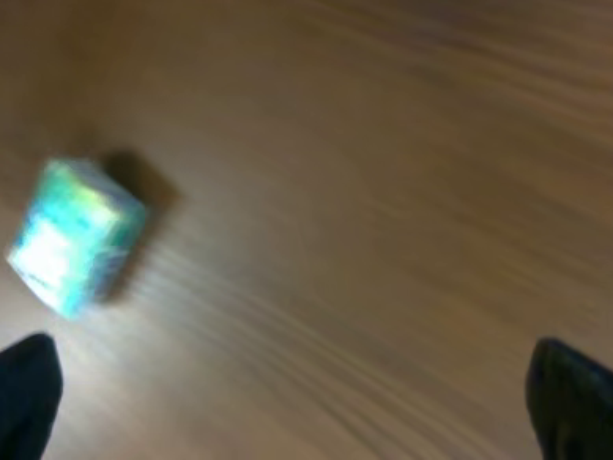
| the green snack bag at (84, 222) left/right of gripper | left |
| viewer distance to the green snack bag | 27cm |
